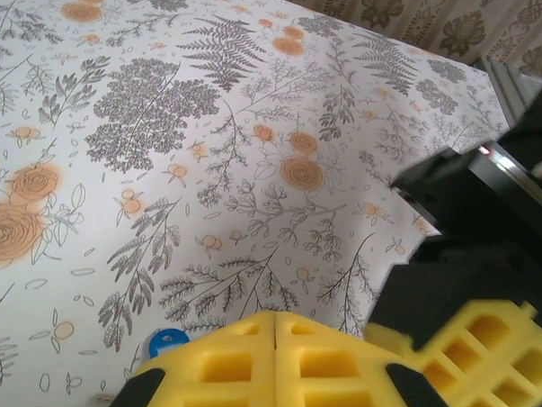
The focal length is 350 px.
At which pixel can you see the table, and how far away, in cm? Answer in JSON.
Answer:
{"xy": [247, 91], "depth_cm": 36.3}

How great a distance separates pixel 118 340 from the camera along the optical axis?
0.19 m

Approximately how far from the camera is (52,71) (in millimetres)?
311

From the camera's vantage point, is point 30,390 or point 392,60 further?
point 392,60

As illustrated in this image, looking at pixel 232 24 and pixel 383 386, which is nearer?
pixel 383 386

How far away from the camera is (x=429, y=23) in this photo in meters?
0.56

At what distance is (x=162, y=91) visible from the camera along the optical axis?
330 millimetres

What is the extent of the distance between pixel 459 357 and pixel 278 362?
0.08 metres

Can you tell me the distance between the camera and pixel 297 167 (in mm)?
312

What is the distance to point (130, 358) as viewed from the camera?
190 mm

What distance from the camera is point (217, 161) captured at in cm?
29.3

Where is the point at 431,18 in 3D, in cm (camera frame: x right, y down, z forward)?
(25.6, -29.4, 55.1)

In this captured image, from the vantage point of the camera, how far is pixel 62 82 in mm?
305

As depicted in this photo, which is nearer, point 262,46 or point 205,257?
point 205,257

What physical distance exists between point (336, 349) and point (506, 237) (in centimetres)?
8.7

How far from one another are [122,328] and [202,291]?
1.97 inches

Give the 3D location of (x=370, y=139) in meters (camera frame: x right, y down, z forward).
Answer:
(0.104, -0.067, 0.364)

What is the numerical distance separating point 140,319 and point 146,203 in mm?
84
